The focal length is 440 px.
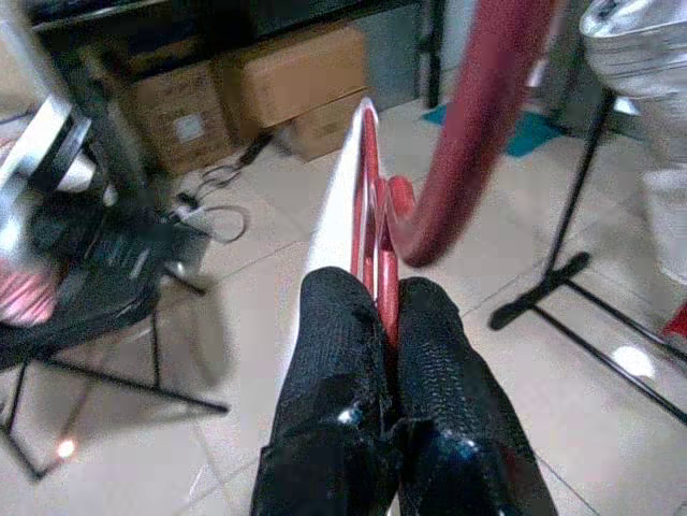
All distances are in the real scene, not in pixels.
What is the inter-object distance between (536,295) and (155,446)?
3.207 ft

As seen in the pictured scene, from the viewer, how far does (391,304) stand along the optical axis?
0.267ft

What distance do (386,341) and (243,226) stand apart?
4.786ft

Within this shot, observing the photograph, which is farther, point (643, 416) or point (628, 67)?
point (643, 416)

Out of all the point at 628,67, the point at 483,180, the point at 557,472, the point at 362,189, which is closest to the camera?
the point at 483,180

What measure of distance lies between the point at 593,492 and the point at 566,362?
26.2cm

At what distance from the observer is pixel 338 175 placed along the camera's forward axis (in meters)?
0.162

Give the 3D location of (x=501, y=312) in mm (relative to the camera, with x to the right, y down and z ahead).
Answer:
(376, 138, 1035)

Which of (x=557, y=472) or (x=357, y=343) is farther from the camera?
(x=557, y=472)

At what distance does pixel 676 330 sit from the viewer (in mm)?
875

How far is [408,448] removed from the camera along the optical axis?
6.1cm

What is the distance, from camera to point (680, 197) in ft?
2.179

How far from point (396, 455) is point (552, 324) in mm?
1096

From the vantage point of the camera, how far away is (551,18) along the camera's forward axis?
0.053 metres

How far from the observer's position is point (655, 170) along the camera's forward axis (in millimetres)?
721

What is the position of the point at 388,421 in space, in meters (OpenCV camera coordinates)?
(0.006, 0.025, 0.063)

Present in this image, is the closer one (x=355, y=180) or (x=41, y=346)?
(x=355, y=180)

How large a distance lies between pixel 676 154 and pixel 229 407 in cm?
101.1

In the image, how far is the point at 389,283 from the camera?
84mm

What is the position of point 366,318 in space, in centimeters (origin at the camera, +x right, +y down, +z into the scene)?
(0.3, 1.1, 7.2)

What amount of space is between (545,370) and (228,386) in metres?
0.750

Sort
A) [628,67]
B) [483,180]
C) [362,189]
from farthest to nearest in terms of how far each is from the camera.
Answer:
[628,67]
[362,189]
[483,180]

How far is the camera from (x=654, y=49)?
1.883 ft
